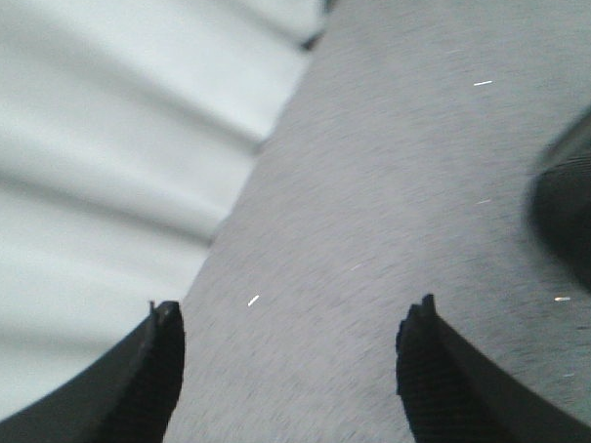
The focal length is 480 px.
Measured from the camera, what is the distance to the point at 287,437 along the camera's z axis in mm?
453

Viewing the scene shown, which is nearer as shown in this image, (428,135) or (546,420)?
(546,420)

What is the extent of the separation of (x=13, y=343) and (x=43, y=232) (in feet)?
0.444

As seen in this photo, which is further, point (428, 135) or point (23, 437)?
point (428, 135)

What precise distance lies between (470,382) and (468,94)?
0.432 metres

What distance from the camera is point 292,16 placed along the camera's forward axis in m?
0.605

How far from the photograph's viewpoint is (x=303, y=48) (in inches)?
24.22

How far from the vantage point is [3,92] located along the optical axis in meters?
0.383

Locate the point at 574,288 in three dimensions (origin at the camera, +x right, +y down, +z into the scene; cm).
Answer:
(20.3, 4.8, 35.7)

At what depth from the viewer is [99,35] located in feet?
1.405

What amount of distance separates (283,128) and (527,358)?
0.364 m

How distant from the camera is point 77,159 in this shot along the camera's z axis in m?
0.440

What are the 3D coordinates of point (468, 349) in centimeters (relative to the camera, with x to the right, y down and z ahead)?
(3.2, 2.4, 9.2)

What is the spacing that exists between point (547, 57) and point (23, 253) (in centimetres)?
49.5

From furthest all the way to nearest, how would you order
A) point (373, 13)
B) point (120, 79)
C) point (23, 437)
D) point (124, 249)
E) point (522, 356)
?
point (373, 13) → point (124, 249) → point (120, 79) → point (522, 356) → point (23, 437)

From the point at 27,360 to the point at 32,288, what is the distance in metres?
0.084

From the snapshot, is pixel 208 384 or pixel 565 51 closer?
pixel 565 51

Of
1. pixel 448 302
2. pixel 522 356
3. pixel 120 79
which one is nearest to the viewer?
pixel 522 356

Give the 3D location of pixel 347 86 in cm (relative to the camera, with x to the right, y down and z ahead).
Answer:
(6.0, -15.7, 55.3)

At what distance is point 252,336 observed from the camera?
514 millimetres

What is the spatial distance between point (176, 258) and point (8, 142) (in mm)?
218

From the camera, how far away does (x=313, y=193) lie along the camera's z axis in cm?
53.0

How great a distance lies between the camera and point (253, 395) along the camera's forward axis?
48.9 centimetres
